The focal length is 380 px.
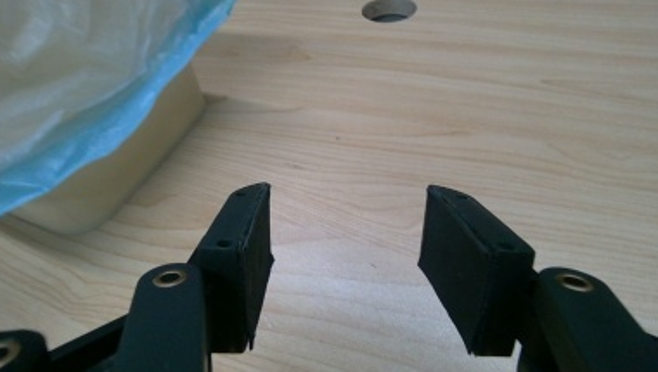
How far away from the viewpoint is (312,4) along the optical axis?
371 mm

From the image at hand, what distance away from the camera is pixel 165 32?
207 mm

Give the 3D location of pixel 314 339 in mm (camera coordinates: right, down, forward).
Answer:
(-7, 68, 166)

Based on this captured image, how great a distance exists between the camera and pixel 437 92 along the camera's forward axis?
0.264 m

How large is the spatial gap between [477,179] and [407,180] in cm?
3.8

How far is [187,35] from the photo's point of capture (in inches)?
8.55

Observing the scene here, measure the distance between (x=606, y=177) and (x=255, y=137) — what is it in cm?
20.7

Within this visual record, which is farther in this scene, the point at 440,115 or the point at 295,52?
the point at 295,52

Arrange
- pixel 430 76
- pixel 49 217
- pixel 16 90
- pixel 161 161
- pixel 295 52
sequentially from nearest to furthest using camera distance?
pixel 16 90 < pixel 49 217 < pixel 161 161 < pixel 430 76 < pixel 295 52

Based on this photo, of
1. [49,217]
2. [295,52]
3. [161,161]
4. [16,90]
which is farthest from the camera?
[295,52]

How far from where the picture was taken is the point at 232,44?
33.7 cm

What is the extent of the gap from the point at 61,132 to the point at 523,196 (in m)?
0.231

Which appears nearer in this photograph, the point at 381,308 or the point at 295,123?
the point at 381,308

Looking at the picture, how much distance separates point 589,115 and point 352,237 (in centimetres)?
16.9

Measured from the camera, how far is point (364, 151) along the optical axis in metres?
0.236

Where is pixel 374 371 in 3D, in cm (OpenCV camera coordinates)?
(1.9, 7.7, 15.6)

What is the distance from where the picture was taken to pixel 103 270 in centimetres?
19.9

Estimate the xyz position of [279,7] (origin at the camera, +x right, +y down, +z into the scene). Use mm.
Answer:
(-49, -177, 373)

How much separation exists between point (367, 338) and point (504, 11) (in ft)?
0.978

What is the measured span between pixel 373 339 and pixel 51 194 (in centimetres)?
17.7

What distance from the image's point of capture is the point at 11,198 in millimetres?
146

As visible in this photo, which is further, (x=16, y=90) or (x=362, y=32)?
(x=362, y=32)

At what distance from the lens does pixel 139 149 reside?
22.8 centimetres
